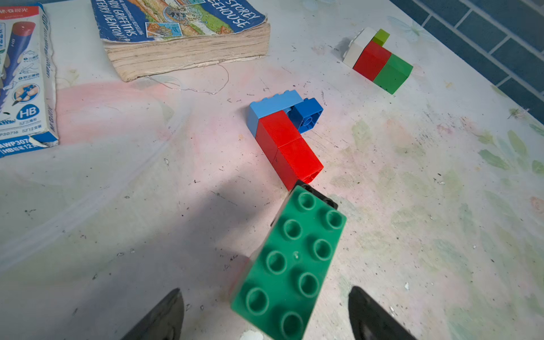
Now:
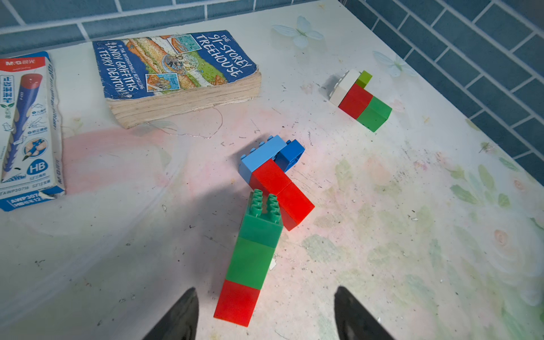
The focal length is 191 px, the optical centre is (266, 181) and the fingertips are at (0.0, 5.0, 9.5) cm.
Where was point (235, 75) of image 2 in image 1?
[241, 26]
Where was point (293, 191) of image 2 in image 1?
[301, 145]
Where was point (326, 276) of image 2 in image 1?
[346, 237]
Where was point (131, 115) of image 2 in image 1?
[130, 63]
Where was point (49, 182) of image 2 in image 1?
[40, 127]
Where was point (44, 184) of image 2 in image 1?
[35, 129]
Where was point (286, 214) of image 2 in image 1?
[292, 168]
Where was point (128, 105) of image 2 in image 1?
[127, 50]
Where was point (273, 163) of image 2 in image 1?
[284, 115]
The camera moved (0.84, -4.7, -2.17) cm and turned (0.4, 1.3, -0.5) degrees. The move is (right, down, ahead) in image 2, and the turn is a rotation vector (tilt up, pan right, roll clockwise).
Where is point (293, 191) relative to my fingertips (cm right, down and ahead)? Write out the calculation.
Same point in image 1: (301, 145)
Lens distortion: small
Without the rotation = (301, 145) rotated by (-0.4, -1.3, 0.5) degrees = (297, 147)
Parallax in y = 147 - 191 = -44 px
Pixels from centre = 147 - 181 = -34 px
Depth = (focal length * move down - pixels from centre * move ahead) / parallax = (191 * (-4.7) - (-34) * (-2.17)) / (-44) = (-897.7 - 73.78) / (-44) = -971.48 / (-44) = 22.1 cm
Right of the camera = (x - centre x) * depth / focal length = (293 - 266) * 22.1 / 191 = 3.1 cm
Down from the camera = (y - centre y) * depth / focal length = (191 - 181) * 22.1 / 191 = 1.2 cm
From the fingertips = (right, down, depth) - fingertips = (3.1, 1.2, 22.1) - (0.0, 5.0, 9.5) = (3.1, -3.8, 12.6) cm
Between the fingers? no
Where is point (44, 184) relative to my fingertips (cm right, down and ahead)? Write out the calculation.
Same point in image 1: (35, 129)
Lens distortion: small
Without the rotation = (35, 129) rotated by (-0.4, -1.3, 0.5) degrees = (25, 127)
Parallax in y = 127 - 184 = -57 px
Pixels from centre = 127 - 181 = -54 px
Depth = (focal length * move down - pixels from centre * move ahead) / parallax = (191 * (-4.7) - (-54) * (-2.17)) / (-57) = (-897.7 - 117.18) / (-57) = -1014.88 / (-57) = 17.8 cm
Right of the camera = (x - centre x) * depth / focal length = (44 - 266) * 17.8 / 191 = -20.7 cm
Down from the camera = (y - centre y) * depth / focal length = (184 - 181) * 17.8 / 191 = 0.3 cm
From the fingertips = (right, down, depth) - fingertips = (-20.7, 0.3, 17.8) - (0.0, 5.0, 9.5) = (-20.7, -4.7, 8.3) cm
Between the fingers? no
